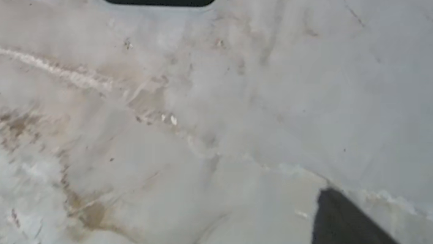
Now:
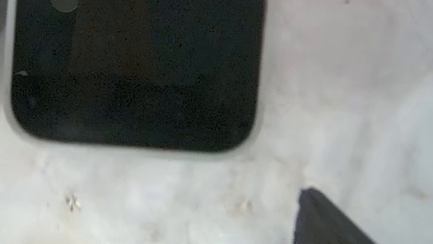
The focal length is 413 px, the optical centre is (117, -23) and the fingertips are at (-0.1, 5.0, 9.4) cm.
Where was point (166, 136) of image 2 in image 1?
out of view
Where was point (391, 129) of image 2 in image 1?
[294, 0]
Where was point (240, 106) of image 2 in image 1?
out of view
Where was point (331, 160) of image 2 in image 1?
[264, 17]
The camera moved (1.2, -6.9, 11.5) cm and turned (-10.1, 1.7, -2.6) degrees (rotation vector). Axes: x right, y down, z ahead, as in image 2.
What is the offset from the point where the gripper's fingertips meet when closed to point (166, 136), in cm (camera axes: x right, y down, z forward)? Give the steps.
Same point in image 1: out of view, so can't triangulate
Depth by eye ~ 11.6 cm
Right of the camera ~ 1.4 cm
Down from the camera ~ 4.2 cm
Offset = (right, down, depth) - fingertips = (1.4, 4.2, 11.6) - (-0.1, 5.0, 9.4) = (1.5, -0.8, 2.2) cm
Is that point where the fingertips would close? no
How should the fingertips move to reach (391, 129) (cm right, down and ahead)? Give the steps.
Same point in image 1: (294, 0)
Lens distortion: small
Corrected for the turn = (294, 0) rotated by (10.1, -1.7, 2.6) degrees = (281, -65)
Shift in y = -65 - 129 = -194 px
Pixels from centre = -65 - (-23) = -42 px
Depth = (focal length * move down - pixels from centre * move ahead) / shift = (413 * (-6.9) - (-42) * 11.5) / (-194) = (-2849.7 - (-483)) / (-194) = -2366.7 / (-194) = 12.2 cm
Right of the camera ~ 8.1 cm
Down from the camera ~ 4.2 cm
Offset = (right, down, depth) - fingertips = (8.1, 4.2, 12.2) - (-0.1, 5.0, 9.4) = (8.2, -0.8, 2.8) cm
Is that point where the fingertips would close? no
